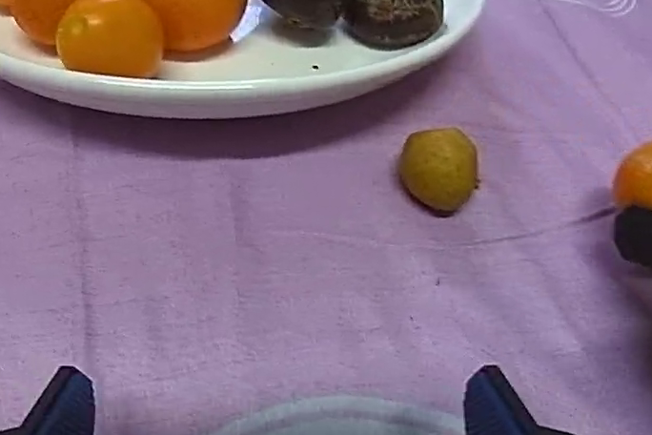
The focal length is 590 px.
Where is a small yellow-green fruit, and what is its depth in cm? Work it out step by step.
Location: (438, 167)
Edge pixels: (437, 128), (437, 216)
Size in pixels = 216 − 128 = 88 px
Physical size ≈ 2.8 cm
Depth = focal length × physical size ÷ size in pixels = 590 × 2.8 ÷ 88 = 18.8 cm
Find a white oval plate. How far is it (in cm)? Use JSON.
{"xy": [382, 79], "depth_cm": 18.0}
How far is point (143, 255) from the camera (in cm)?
16.7
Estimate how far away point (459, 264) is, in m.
0.179
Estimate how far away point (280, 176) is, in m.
0.191
